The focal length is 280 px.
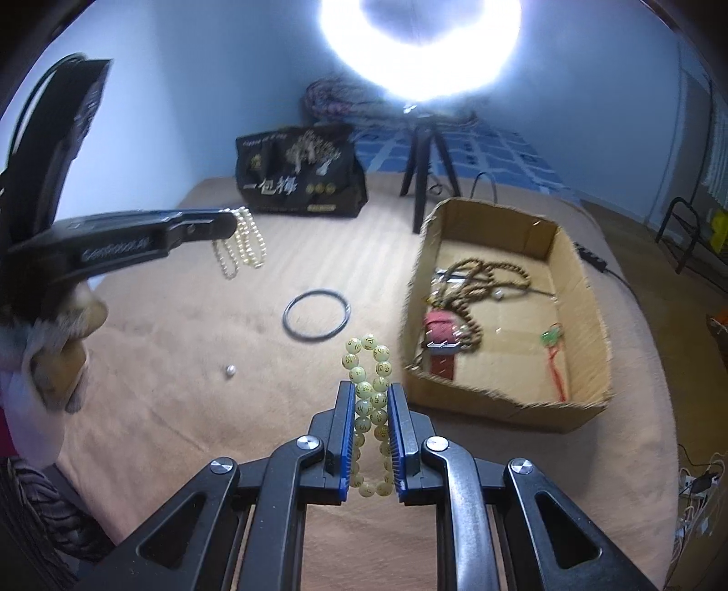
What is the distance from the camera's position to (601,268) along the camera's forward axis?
31.5 cm

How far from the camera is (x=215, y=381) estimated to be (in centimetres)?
24.2

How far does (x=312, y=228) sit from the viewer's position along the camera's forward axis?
412 mm

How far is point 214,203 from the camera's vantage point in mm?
533

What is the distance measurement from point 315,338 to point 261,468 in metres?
0.201

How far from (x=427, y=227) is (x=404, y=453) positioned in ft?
0.830

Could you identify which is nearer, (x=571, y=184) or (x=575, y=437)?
(x=575, y=437)

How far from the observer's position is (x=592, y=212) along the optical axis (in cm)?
116.7

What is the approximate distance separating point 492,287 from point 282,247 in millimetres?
286

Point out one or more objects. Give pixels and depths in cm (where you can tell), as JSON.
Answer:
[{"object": "dark bangle", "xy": [316, 315]}, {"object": "black tripod", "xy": [423, 159], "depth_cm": 34.9}, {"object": "yellow bead bracelet", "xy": [369, 391]}, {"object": "red strap", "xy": [442, 337], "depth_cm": 18.5}, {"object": "black printed bag", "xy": [300, 175], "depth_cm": 40.8}, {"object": "glaring ring light", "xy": [419, 50]}]

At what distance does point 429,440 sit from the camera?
0.080 meters

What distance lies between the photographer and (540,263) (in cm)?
31.9

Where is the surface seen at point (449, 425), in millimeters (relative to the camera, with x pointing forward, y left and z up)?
(204, -66, -87)

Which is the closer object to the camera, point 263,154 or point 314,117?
point 263,154

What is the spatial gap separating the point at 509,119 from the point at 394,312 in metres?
1.563

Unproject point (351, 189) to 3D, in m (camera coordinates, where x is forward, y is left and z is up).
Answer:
(0.395, 0.023, 0.192)

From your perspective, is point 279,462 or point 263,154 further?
point 263,154

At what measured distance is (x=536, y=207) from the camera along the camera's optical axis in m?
0.451
